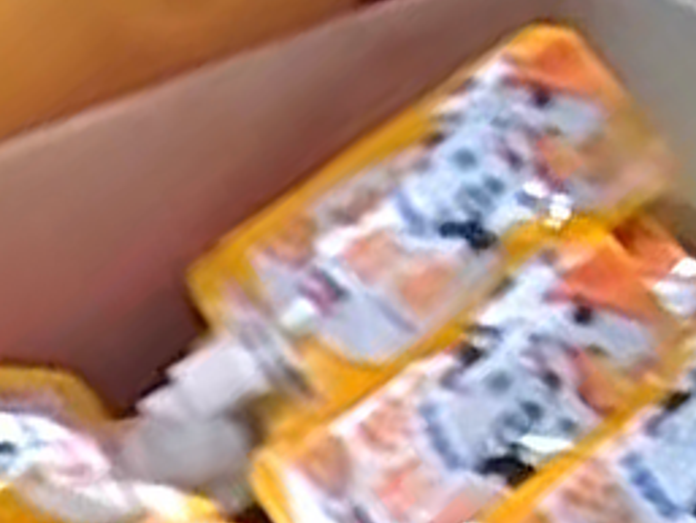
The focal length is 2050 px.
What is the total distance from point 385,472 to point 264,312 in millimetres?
61

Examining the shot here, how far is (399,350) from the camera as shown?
0.491 meters

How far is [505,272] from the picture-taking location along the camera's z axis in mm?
483

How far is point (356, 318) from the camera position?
49.8cm

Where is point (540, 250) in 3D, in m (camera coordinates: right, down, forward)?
(0.045, -0.003, 0.482)

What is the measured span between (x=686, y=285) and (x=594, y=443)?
0.054 meters

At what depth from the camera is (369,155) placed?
525 millimetres

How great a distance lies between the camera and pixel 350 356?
493 millimetres

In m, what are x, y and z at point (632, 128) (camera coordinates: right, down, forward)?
(0.069, -0.032, 0.494)

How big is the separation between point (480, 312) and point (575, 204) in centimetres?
3.6

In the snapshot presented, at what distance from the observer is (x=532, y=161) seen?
496 mm

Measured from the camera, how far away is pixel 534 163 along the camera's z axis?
1.625 ft

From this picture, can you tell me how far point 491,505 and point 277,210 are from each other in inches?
4.35

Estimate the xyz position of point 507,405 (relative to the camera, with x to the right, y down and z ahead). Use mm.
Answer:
(36, 32, 462)

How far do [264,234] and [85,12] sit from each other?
0.071m

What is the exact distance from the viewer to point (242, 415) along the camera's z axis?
0.513 m

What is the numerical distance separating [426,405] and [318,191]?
81mm

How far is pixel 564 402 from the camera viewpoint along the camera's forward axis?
1.507 feet
